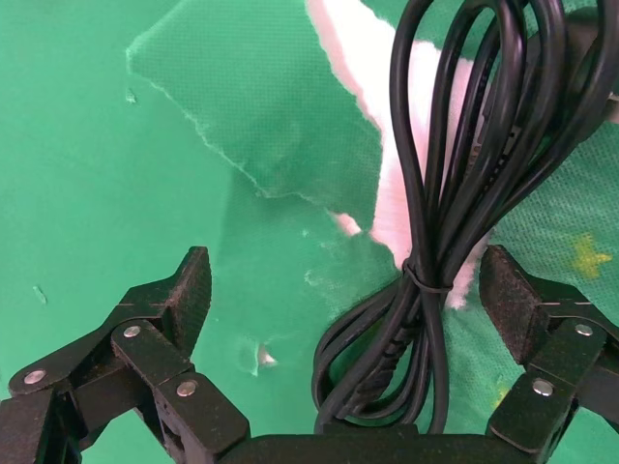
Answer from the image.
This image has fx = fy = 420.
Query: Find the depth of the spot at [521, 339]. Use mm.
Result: 125
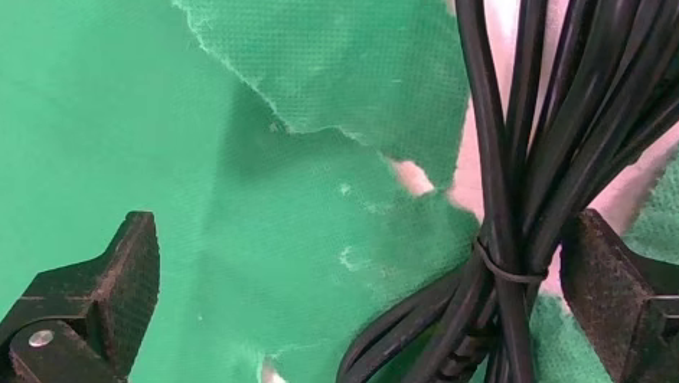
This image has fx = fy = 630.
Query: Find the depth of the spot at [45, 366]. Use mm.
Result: 97
